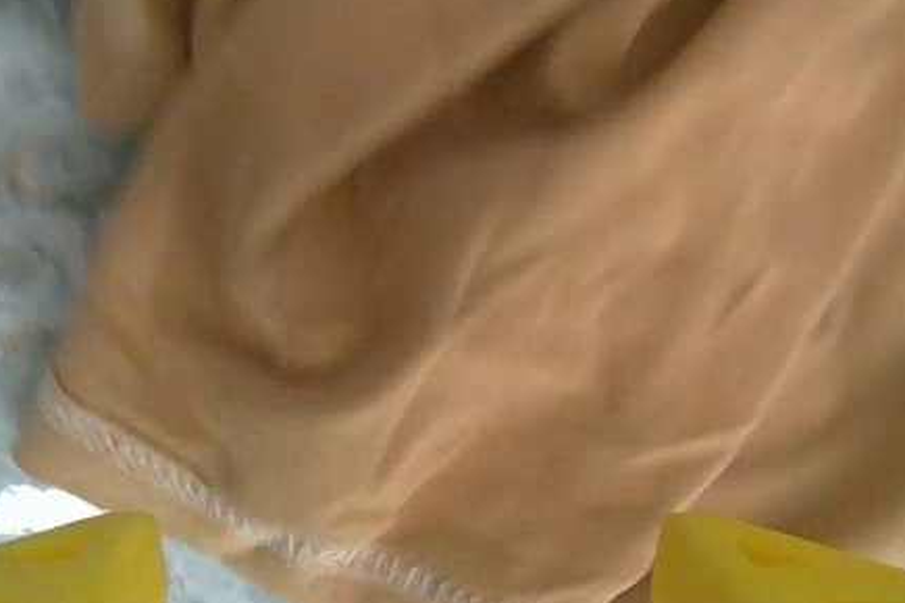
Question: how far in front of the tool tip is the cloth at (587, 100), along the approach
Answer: About 44mm.

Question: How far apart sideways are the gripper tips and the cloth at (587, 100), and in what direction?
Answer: Just about 25mm right.

